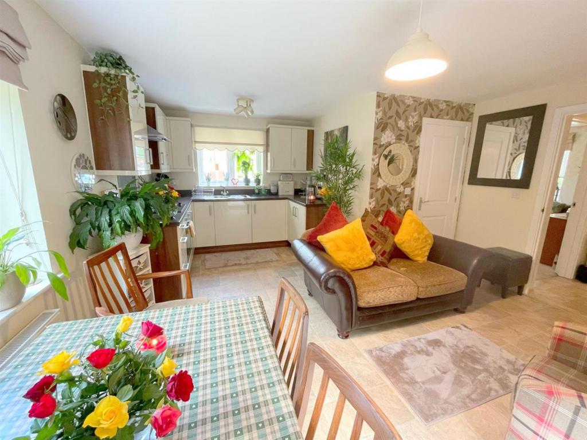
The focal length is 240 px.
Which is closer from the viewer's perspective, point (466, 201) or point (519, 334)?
point (519, 334)

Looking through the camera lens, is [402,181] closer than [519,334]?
No

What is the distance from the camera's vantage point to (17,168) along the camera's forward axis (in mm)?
1336

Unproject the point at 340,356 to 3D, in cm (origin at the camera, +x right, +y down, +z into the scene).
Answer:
(36, 105, 184)

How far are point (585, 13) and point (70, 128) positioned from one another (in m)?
3.34

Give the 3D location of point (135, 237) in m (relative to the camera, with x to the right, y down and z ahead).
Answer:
(-1.27, 0.14, 1.92)

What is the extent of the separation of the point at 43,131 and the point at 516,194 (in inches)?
175

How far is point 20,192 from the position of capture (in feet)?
4.47

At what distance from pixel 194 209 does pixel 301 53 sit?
9.17 feet

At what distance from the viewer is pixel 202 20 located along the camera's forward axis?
61.2 inches

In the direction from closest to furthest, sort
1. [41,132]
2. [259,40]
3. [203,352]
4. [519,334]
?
1. [203,352]
2. [41,132]
3. [259,40]
4. [519,334]

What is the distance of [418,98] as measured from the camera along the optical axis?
3.07 meters

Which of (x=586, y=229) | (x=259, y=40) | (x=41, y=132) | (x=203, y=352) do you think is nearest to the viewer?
(x=203, y=352)

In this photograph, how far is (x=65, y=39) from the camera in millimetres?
1683

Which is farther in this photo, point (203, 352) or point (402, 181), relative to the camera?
point (402, 181)

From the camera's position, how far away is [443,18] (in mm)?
1485

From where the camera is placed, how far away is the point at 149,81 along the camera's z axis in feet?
8.63

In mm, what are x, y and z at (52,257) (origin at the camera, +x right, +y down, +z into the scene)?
(-1479, 230, 1465)

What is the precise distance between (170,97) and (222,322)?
3.31m

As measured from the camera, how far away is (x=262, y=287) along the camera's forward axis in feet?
9.45

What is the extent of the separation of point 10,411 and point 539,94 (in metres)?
4.43

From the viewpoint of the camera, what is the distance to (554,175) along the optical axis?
256 centimetres

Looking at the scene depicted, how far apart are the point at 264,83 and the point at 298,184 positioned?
2.37 metres
